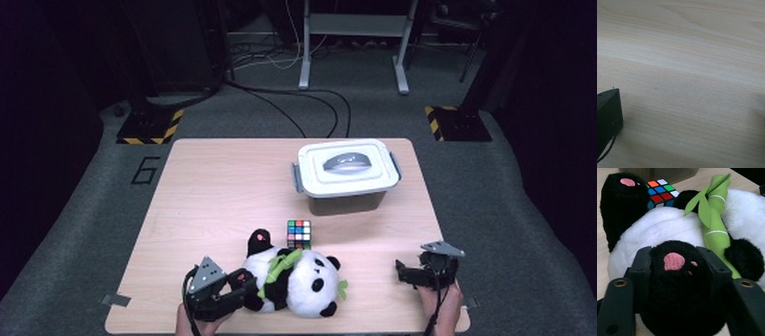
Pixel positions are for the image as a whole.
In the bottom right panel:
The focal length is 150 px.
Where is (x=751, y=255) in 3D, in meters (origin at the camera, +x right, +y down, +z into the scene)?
(0.048, 0.002, 0.112)

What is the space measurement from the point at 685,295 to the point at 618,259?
0.210ft

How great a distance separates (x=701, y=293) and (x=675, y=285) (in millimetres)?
15

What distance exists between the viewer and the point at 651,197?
0.727 ft

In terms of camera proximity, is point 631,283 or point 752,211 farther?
point 752,211

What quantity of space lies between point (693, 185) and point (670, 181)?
69 millimetres

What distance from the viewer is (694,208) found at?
14.2 cm

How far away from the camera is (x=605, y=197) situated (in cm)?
12.8

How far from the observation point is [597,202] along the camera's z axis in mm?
267

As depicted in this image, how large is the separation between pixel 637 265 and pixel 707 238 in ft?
0.227

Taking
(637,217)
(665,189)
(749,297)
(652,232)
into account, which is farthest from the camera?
(665,189)

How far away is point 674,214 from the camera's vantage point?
13.6 cm

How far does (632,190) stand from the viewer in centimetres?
12.9

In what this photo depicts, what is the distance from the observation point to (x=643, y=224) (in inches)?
5.07

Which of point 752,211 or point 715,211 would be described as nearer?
point 715,211

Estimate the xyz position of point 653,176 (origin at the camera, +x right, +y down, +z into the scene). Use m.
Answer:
(-0.057, -0.154, 0.306)

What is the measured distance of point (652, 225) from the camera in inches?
5.03
